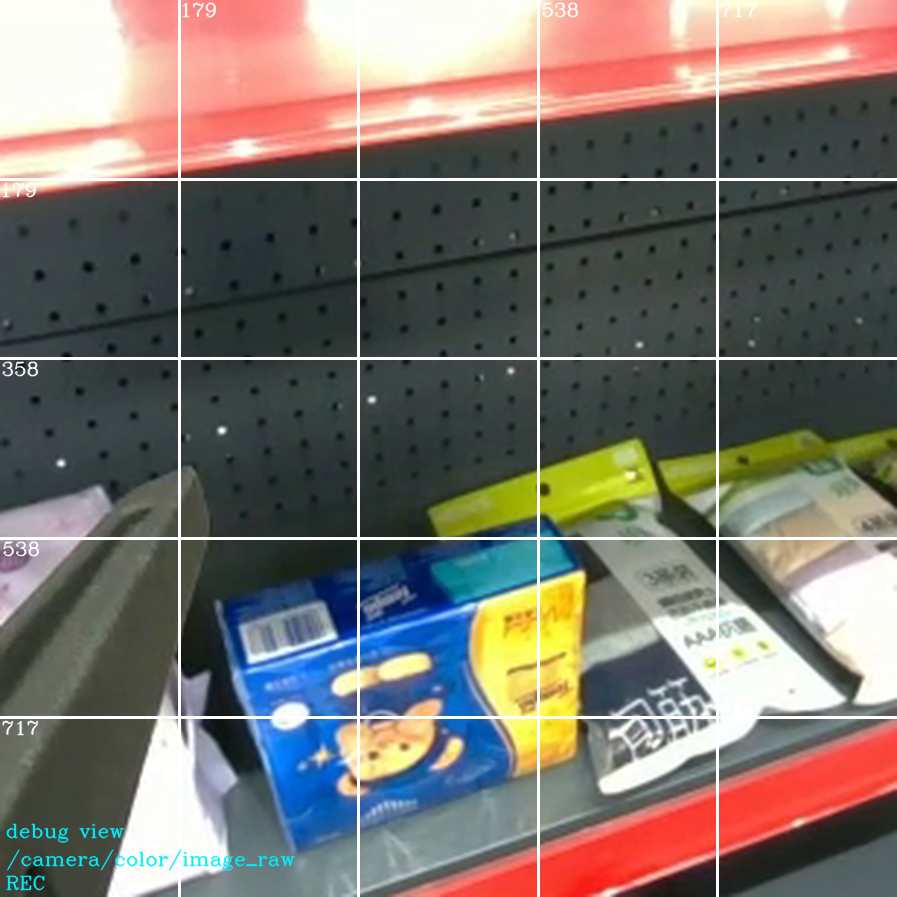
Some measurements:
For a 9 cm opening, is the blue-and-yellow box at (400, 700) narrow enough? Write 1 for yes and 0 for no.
0
